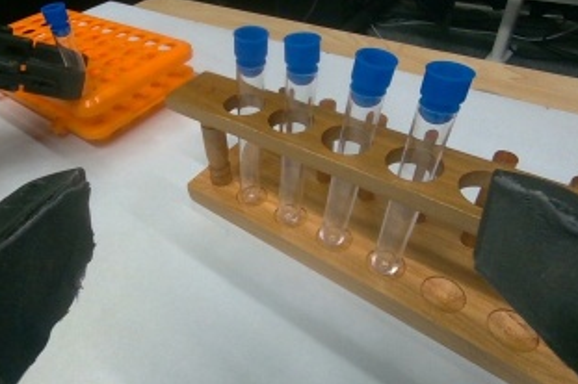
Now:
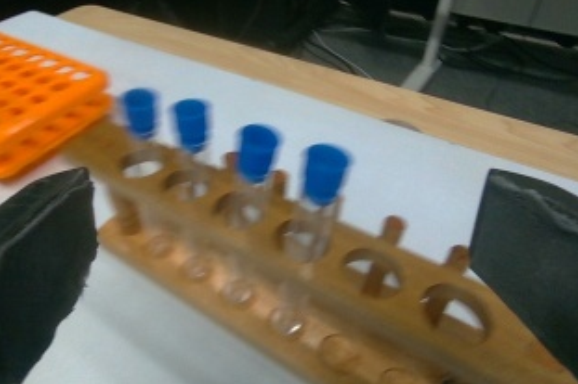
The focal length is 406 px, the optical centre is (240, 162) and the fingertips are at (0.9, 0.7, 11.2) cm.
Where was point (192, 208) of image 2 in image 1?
[300, 139]
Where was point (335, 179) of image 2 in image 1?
[459, 90]
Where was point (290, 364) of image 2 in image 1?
[391, 302]
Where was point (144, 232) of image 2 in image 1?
[236, 183]
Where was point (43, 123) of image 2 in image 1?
[133, 90]
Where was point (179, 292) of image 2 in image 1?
[273, 236]
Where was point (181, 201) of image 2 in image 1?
[287, 135]
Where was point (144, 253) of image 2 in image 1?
[237, 201]
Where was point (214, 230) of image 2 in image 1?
[323, 159]
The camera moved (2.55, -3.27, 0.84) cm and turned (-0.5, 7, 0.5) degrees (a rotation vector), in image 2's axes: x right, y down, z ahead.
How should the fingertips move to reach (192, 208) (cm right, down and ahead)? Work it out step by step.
Same point in image 1: (300, 139)
Lens distortion: small
Corrected for the turn = (300, 139) rotated by (0.5, -7, -0.5) degrees = (250, 135)
Parallax in y = 135 - 208 = -73 px
Pixels from centre = 135 - 162 = -27 px
Depth = (focal length * move down - pixels from centre * move ahead) / parallax = (406 * (-3.27) - (-27) * 0.84) / (-73) = (-1327.62 - (-22.68)) / (-73) = -1304.94 / (-73) = 17.9 cm
Right of the camera = (x - centre x) * depth / focal length = (192 - 240) * 17.9 / 406 = -2.1 cm
Down from the camera = (y - centre y) * depth / focal length = (208 - 162) * 17.9 / 406 = 2.0 cm
From the fingertips = (right, down, depth) - fingertips = (-2.1, 2.0, 17.9) - (0.9, 0.7, 11.2) = (-3.0, 1.3, 6.7) cm
Between the fingers? no
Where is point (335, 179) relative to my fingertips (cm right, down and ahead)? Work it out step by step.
Same point in image 1: (459, 90)
Lens distortion: small
Corrected for the turn = (459, 90) rotated by (0.5, -7, -0.5) degrees = (398, 89)
Parallax in y = 89 - 179 = -90 px
Pixels from centre = 89 - 162 = -73 px
Depth = (focal length * move down - pixels from centre * move ahead) / parallax = (406 * (-3.27) - (-73) * 0.84) / (-90) = (-1327.62 - (-61.32)) / (-90) = -1266.3 / (-90) = 14.1 cm
Right of the camera = (x - centre x) * depth / focal length = (335 - 240) * 14.1 / 406 = 3.3 cm
Down from the camera = (y - centre y) * depth / focal length = (179 - 162) * 14.1 / 406 = 0.6 cm
From the fingertips = (right, down, depth) - fingertips = (3.3, 0.6, 14.1) - (0.9, 0.7, 11.2) = (2.4, -0.1, 2.9) cm
Between the fingers? no
